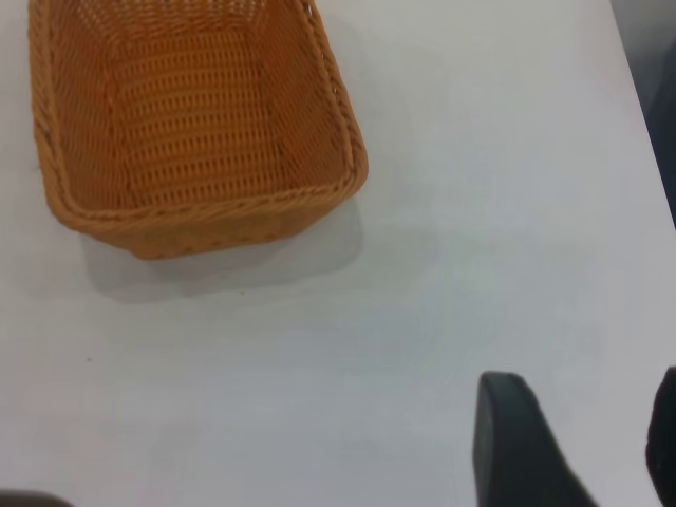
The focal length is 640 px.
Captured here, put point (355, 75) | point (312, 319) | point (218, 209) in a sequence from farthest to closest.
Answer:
1. point (355, 75)
2. point (312, 319)
3. point (218, 209)

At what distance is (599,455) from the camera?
16.54 inches

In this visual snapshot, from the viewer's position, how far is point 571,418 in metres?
0.43

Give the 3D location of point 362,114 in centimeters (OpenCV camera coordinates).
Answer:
(2.6, -12.4, 55.1)

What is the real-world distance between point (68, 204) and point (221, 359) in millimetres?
138

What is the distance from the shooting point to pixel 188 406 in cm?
41.4

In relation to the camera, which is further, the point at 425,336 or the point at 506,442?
the point at 425,336

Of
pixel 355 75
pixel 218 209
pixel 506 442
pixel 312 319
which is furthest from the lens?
pixel 355 75

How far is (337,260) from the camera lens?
18.77 inches

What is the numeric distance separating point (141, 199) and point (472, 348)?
0.27 m

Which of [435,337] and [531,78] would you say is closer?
[435,337]

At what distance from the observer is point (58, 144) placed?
16.28 inches

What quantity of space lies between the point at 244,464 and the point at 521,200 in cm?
29.5

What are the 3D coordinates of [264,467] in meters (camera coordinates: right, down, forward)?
(-0.042, 0.129, 0.399)

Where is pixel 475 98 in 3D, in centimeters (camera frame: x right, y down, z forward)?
(12.7, -14.2, 57.1)

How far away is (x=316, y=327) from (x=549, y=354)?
0.17 metres

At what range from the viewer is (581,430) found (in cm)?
42.7

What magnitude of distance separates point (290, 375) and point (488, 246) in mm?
183

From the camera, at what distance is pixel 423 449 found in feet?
1.35

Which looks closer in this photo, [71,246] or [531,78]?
[71,246]

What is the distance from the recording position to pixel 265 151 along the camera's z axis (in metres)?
0.52

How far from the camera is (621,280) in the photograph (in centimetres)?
48.9

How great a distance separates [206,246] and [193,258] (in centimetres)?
2.3
